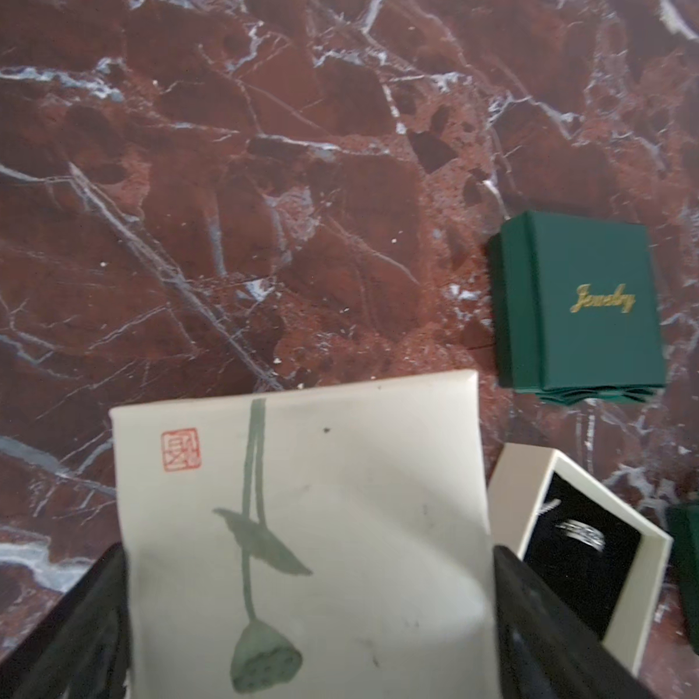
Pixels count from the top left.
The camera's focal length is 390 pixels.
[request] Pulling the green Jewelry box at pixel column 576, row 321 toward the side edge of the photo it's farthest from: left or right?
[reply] left
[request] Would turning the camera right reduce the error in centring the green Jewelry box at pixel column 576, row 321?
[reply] yes
